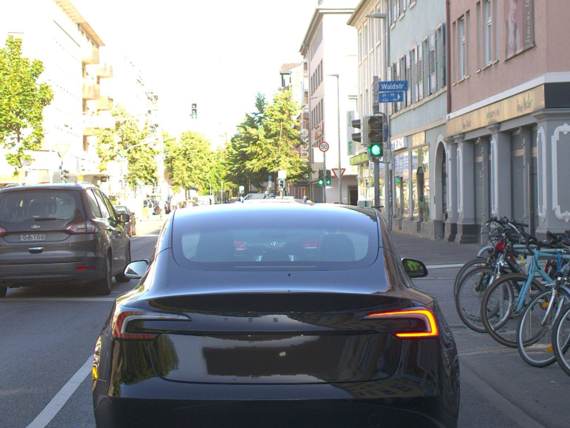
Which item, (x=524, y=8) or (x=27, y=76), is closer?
(x=524, y=8)

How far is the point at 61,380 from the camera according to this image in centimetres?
1019

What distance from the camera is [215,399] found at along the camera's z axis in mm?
5632

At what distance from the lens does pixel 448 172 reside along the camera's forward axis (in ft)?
139

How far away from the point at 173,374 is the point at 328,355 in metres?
0.70

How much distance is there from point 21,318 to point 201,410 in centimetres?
1040

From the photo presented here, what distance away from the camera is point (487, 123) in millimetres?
34320

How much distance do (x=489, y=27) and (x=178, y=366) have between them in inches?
1186

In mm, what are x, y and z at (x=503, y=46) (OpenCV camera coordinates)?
(5685, -4323, 32419)

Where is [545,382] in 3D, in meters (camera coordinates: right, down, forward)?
(2.07, 1.33, 9.93)

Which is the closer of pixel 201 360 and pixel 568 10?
pixel 201 360

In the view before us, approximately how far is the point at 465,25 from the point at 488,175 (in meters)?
4.99

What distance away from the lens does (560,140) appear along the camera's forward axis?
2665 cm

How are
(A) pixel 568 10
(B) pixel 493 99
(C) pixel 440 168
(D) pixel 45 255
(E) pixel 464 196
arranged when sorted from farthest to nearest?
1. (C) pixel 440 168
2. (E) pixel 464 196
3. (B) pixel 493 99
4. (A) pixel 568 10
5. (D) pixel 45 255

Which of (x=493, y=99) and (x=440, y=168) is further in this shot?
(x=440, y=168)

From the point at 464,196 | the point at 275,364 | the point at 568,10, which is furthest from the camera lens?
the point at 464,196

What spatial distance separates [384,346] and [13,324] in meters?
10.1

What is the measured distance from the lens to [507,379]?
33.2ft

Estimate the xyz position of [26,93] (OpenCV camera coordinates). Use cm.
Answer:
(-916, -425, 4406)

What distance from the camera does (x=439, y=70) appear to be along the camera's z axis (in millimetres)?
44386

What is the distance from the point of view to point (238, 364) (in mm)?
5568

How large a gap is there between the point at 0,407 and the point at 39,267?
8719mm

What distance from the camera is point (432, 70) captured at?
4450 cm
